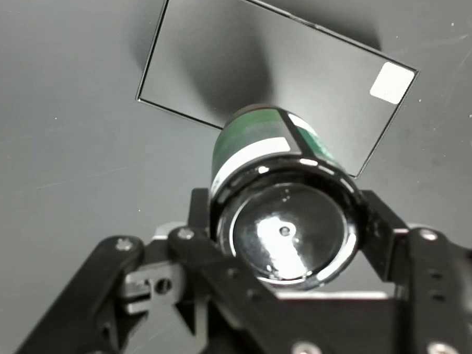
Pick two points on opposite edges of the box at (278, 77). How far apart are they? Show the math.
Actual size ≈ 19.9 cm
Endpoints: (155, 33), (391, 119)
Size in pixels = √((391 − 155)² + (119 − 33)²) = 251 px
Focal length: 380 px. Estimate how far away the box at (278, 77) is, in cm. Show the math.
Depth = focal length × actual size ÷ size in pixels = 380 × 19.9 ÷ 251 = 30.1 cm
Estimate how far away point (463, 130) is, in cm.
39.8
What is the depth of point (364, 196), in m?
0.155
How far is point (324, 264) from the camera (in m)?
0.162
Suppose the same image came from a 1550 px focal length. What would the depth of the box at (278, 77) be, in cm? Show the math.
Depth = focal length × actual size ÷ size in pixels = 1550 × 19.9 ÷ 251 = 122.9 cm
